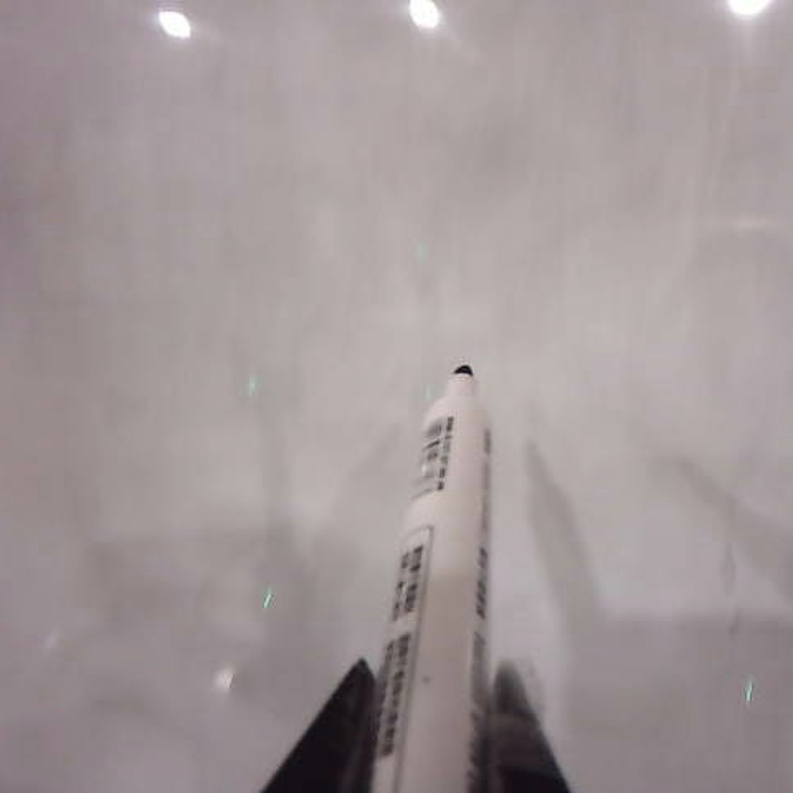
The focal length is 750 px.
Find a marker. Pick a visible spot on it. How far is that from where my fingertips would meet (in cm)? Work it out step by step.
Where the fingertips would meet: at (426, 686), depth ≈ 9.6 cm
Marker: at (433, 668), depth ≈ 9.4 cm
Ahead = object depth − fingertip depth = 9.4 − 9.6 = -0.2 cm
Right of the fingertips ≈ 0.1 cm
Down from the fingertips ≈ -0.3 cm
Distance = √(ahead² + right² + down²) = √((-0.2)² + 0.1² + (-0.3)²) = 0.4 cm
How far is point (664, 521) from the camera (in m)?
0.231
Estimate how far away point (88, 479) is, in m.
0.301
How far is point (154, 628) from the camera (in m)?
0.304
